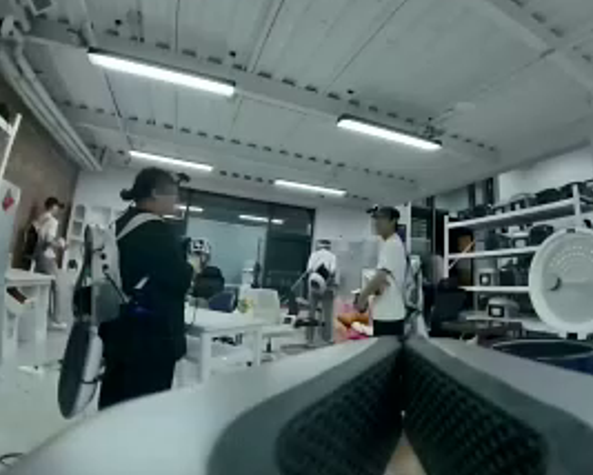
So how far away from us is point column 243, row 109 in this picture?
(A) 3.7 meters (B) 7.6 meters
(A)
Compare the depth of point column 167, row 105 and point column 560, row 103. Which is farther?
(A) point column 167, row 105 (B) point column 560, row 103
(A)
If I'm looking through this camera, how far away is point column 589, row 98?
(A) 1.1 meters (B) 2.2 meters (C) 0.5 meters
(B)
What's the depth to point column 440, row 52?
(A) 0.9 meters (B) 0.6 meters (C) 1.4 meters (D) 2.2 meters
(D)
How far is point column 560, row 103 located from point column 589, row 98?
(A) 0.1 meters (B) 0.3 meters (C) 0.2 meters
(B)
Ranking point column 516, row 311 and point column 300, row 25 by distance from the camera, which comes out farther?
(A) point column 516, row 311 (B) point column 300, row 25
(A)
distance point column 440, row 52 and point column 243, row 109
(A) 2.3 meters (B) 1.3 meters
(A)
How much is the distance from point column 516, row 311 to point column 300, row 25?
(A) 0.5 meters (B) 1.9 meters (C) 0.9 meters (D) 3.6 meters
(D)
